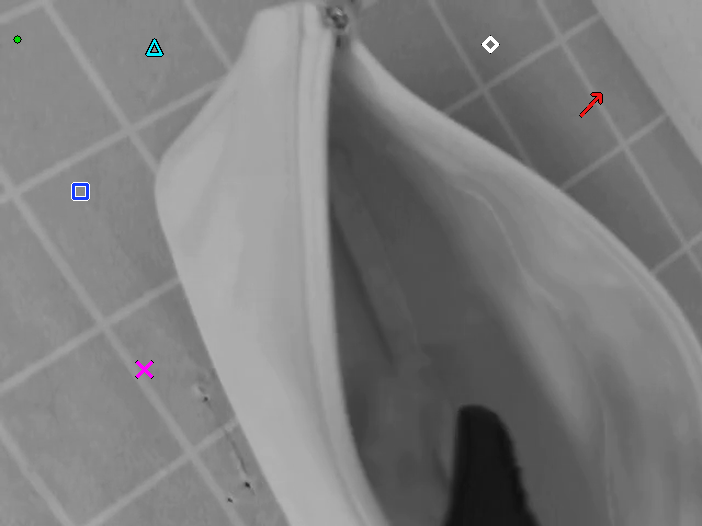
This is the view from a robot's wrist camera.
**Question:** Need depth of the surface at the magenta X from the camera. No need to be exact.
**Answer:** 0.22 m.

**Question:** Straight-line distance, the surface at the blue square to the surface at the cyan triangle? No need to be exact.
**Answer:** 0.06 m.

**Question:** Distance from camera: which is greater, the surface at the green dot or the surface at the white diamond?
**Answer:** The surface at the white diamond.

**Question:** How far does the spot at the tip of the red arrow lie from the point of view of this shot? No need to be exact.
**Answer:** 0.28 m.

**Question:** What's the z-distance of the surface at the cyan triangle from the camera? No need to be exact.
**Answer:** 0.23 m.

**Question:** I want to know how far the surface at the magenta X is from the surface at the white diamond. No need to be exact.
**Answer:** 0.18 m.

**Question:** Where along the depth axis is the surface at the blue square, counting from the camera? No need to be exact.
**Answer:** 0.22 m.

